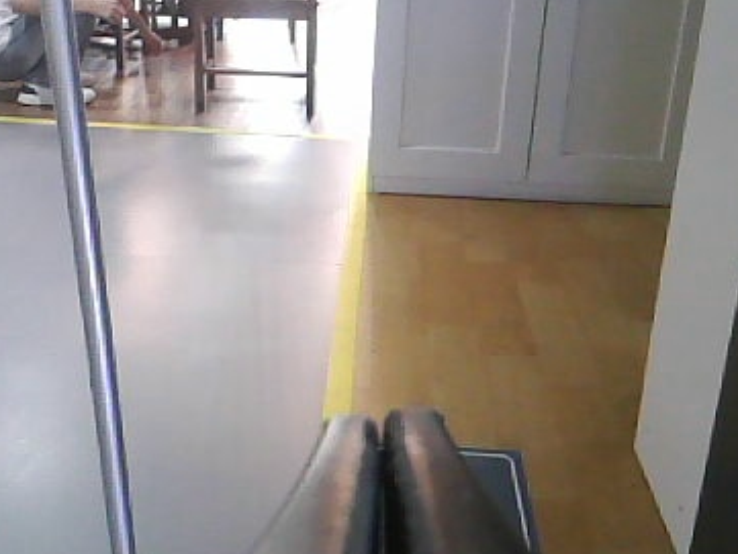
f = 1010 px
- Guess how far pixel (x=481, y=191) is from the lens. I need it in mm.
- Pixel (x=481, y=191) sits about 3011 millimetres away.
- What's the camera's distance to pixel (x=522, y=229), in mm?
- Maybe 2786 millimetres.
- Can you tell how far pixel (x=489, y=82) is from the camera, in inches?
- Estimated at 112.7 inches.
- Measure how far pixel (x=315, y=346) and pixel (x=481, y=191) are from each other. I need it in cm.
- 106.8 centimetres or so.
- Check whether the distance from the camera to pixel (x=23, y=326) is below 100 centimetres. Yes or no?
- no
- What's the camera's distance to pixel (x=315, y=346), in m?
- That's 2.130 metres.
